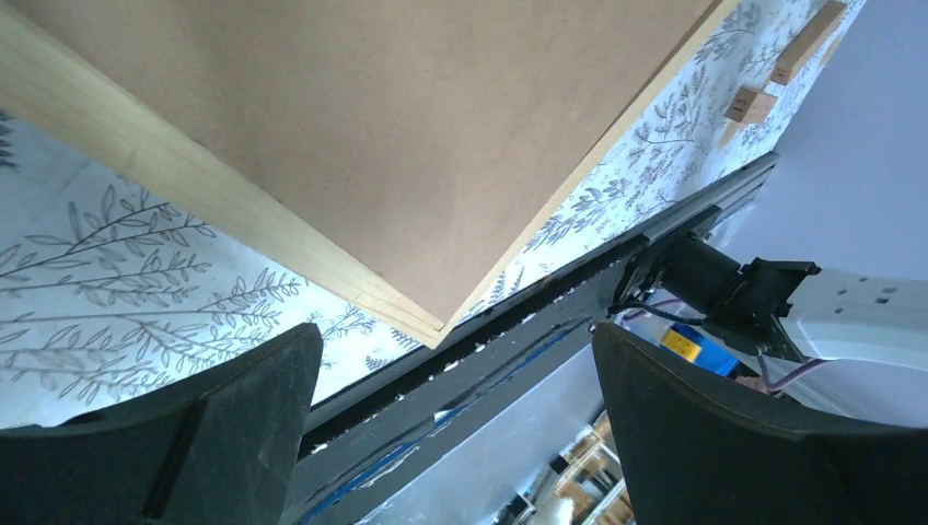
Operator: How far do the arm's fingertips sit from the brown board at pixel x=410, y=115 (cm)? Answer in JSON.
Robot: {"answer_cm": 6.6}
